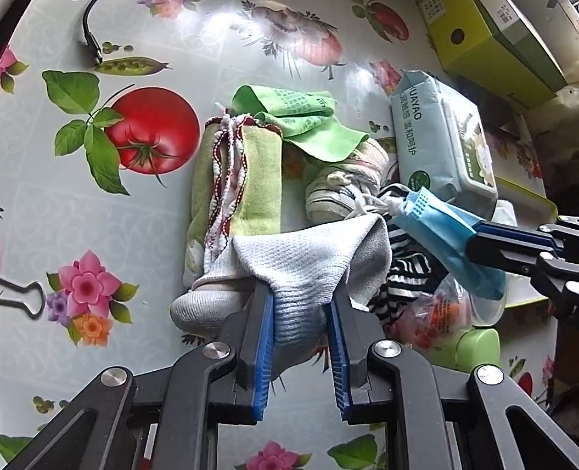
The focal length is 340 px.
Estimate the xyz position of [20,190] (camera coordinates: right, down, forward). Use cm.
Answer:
(-17.3, -2.3, 16.4)

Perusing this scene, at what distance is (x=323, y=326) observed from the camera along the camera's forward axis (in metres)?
0.114

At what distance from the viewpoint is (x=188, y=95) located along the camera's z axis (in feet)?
0.750

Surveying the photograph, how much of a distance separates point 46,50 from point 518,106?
0.703 meters

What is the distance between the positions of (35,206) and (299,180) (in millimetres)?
193

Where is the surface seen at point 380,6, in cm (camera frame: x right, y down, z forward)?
(12.5, -31.1, 37.4)

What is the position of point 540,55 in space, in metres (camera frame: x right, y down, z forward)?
(0.376, -0.256, 0.344)

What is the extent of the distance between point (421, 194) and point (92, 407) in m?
0.189

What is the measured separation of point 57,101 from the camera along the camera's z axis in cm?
18.0

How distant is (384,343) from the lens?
0.084 m

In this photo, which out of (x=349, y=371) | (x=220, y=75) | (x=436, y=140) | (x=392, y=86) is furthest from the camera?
(x=392, y=86)

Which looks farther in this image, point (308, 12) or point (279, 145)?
point (308, 12)

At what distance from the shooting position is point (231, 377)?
3.10 inches

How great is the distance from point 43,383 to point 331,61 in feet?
1.190

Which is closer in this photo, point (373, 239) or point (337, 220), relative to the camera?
point (373, 239)

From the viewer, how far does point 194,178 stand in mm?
210

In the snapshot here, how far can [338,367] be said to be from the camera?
8.2cm

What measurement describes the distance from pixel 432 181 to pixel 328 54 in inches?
6.42

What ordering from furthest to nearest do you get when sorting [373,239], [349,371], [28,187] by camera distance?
[28,187] → [373,239] → [349,371]

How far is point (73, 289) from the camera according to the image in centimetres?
17.4

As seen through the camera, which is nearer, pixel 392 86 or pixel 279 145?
pixel 279 145

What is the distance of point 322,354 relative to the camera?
0.242 meters
